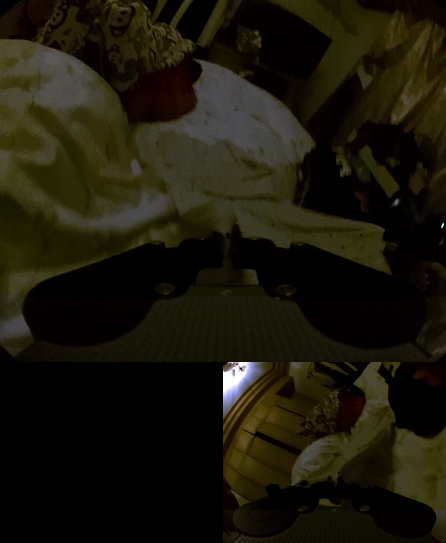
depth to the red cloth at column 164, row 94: 57.9 cm.
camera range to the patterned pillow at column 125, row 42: 34.4 cm.
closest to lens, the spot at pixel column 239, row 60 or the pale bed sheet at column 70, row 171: The pale bed sheet at column 70, row 171.
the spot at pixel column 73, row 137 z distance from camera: 15.4 cm.
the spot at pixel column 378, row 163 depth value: 111.0 cm.
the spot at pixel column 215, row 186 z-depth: 46.2 cm.
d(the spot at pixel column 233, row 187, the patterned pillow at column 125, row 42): 42.8 cm.
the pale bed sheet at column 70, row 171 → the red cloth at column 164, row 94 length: 50.8 cm.
